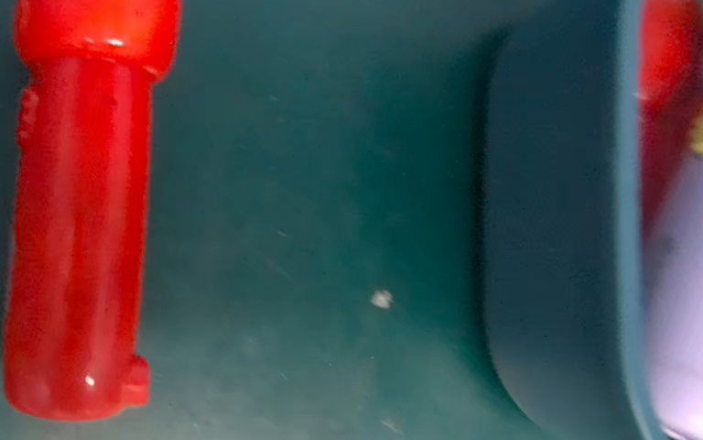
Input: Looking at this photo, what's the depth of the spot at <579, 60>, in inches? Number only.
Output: 7.4
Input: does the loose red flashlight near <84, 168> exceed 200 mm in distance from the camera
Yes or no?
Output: No
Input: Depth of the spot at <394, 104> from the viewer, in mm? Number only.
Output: 225
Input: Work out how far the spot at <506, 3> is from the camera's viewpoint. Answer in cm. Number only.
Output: 24.7
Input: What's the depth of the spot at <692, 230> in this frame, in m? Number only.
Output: 0.183
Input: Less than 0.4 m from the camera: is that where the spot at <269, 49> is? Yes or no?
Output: Yes
